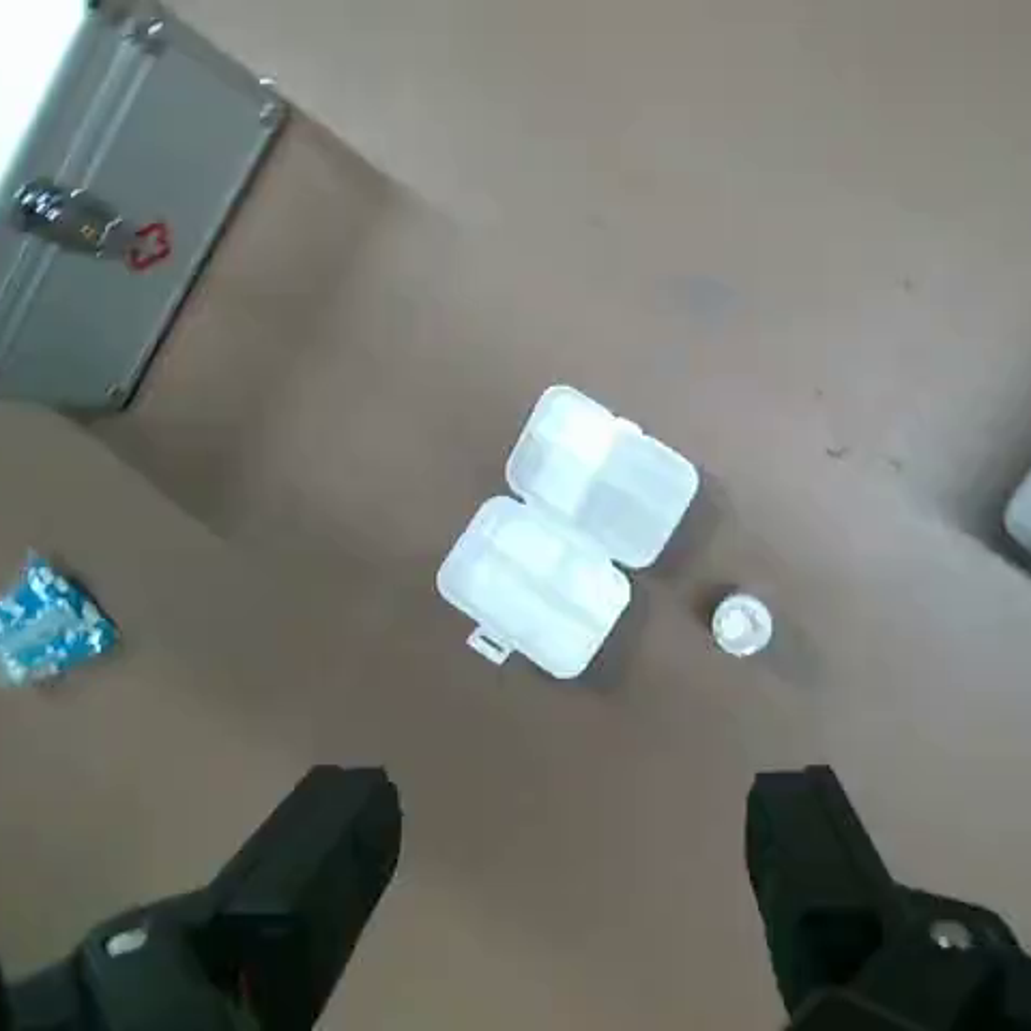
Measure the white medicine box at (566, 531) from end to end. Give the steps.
True size ≈ 16.4 cm
Edge pixels: (490, 660), (631, 424)
Size in the image = sqrt((631 - 490)^2 + (660 - 424)^2) = 275 px
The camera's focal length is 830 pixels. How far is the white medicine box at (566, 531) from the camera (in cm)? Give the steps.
Distance = focal length * true size / size in the image = 830 * 16.4 / 275 = 49.5 cm
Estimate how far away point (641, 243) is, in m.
0.51
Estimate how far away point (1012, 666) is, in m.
0.47
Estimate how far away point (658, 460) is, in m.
0.49
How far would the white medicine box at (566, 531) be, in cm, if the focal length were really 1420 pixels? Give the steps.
Distance = focal length * true size / size in the image = 1420 * 16.4 / 275 = 84.7 cm
